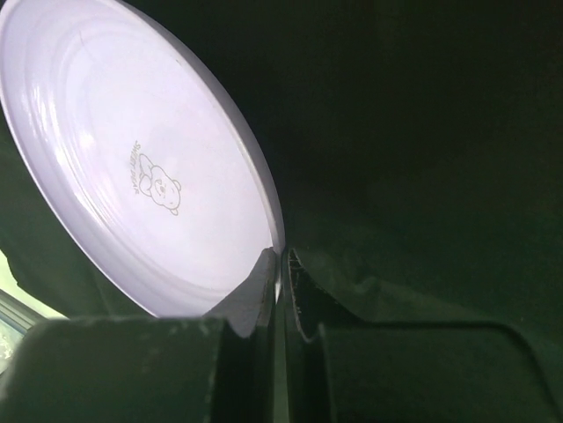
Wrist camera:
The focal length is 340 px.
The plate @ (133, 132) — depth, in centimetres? Around 18.7 centimetres
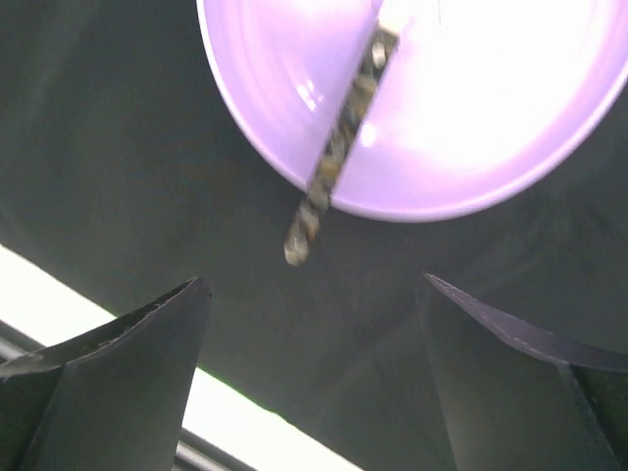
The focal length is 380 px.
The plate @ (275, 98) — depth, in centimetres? Around 19.1 centimetres
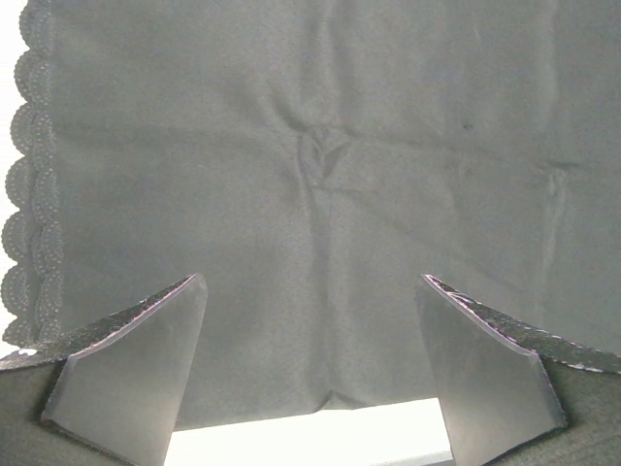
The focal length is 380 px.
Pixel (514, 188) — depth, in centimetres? Around 39.0 centimetres
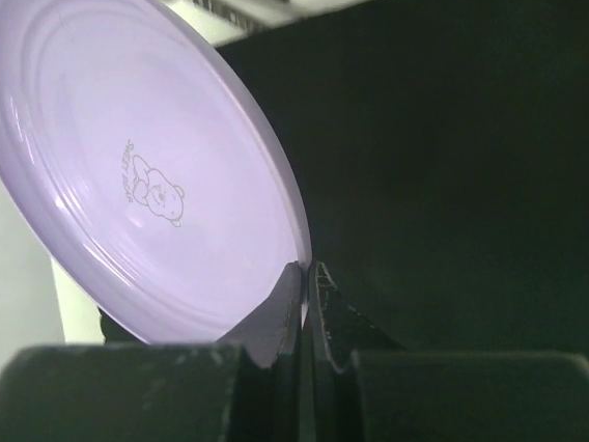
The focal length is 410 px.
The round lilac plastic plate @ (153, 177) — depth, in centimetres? Around 20.0 centimetres
